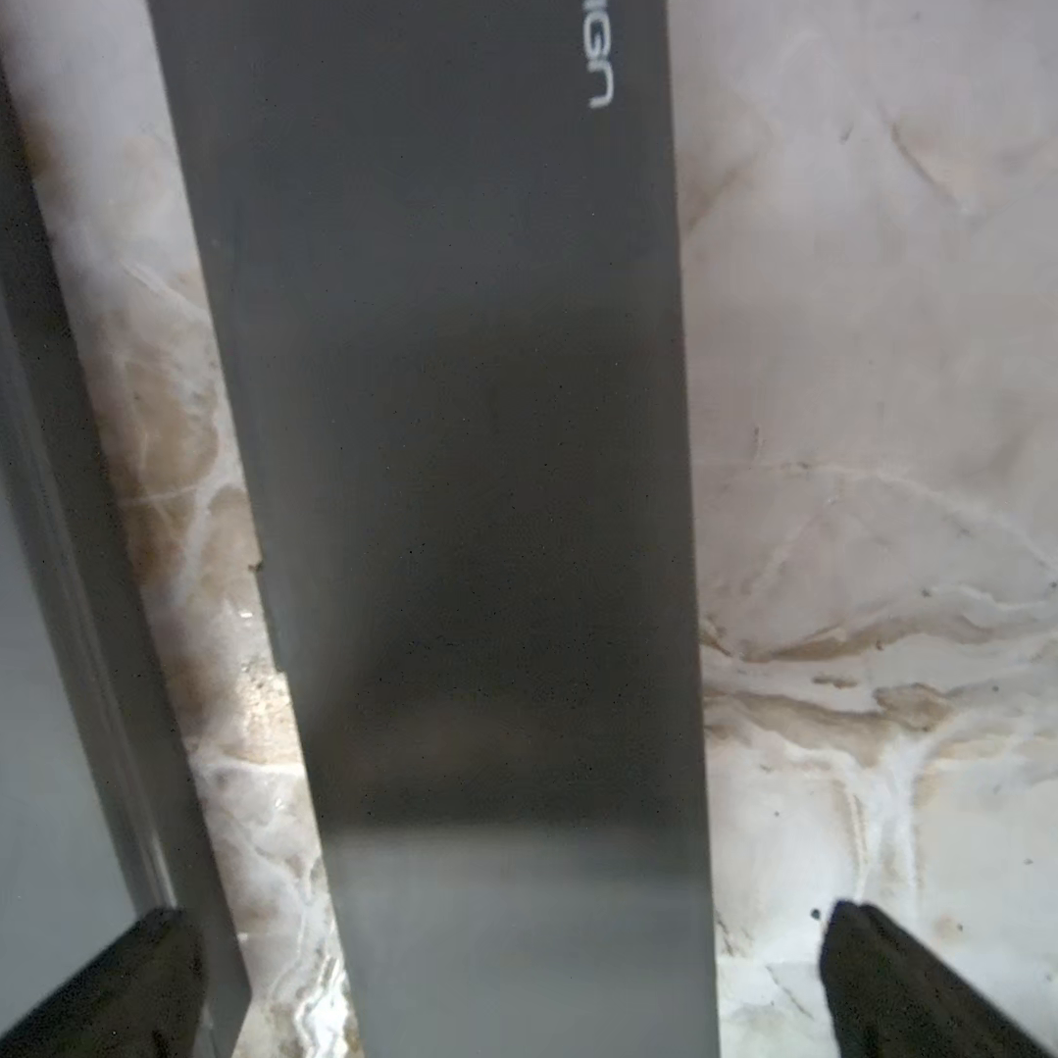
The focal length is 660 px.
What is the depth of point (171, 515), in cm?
12.7
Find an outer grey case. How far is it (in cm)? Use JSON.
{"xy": [436, 214], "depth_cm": 9.3}
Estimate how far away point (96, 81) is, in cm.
11.0
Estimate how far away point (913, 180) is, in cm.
11.4
